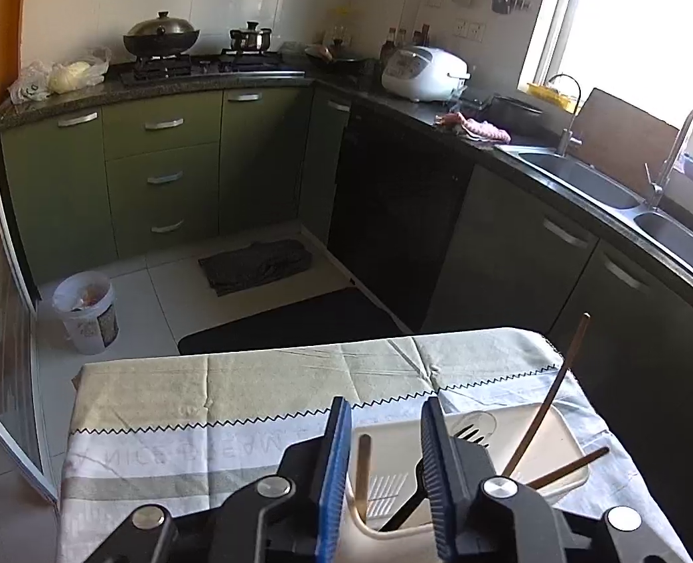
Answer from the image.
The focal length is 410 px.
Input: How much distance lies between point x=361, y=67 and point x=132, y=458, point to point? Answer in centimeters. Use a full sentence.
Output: The distance of point x=361, y=67 from point x=132, y=458 is about 182.4 cm.
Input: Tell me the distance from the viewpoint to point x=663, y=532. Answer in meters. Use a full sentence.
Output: The distance between the lens and point x=663, y=532 is 0.285 m.
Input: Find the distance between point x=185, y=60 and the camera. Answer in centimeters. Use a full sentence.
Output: From the viewpoint of this photo, point x=185, y=60 is 145.5 cm away.
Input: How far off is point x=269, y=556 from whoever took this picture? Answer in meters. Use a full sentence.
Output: Measured from the camera, point x=269, y=556 is 0.064 m away.
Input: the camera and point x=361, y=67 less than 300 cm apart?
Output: Yes
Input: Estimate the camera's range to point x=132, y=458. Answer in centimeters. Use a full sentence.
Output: Point x=132, y=458 lies at roughly 31.4 cm from the camera.
